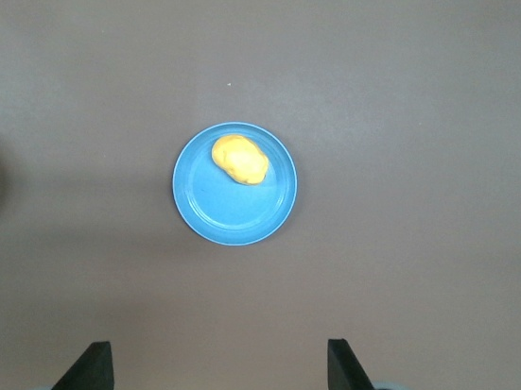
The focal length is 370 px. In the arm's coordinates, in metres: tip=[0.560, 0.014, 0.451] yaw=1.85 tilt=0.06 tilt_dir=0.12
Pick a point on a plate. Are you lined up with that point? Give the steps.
Plate: pixel (233, 213)
Going straight down, the gripper lands at: (237, 202)
Error right in the image ≈ -0.007 m
Error up in the image ≈ -0.019 m
Image right, in the arm's axes = (cos(yaw), sin(yaw)) = (cos(1.85), sin(1.85)) = (-0.276, 0.961)
Image up, in the arm's axes = (-sin(yaw), cos(yaw)) = (-0.961, -0.276)
Move = error right × image right + error up × image up = -0.007 × (-0.276, 0.961) + (-0.019) × (-0.961, -0.276) = (0.020, -0.001) m
Target = tip + move = (0.560, 0.014) + (0.020, -0.001) = (0.580, 0.013) m
Distance to move = √(0.020² + (-0.001)²) = 0.02002 m
Lined up (within 0.02 m)? 0.02002 ≥ 0.02, so no
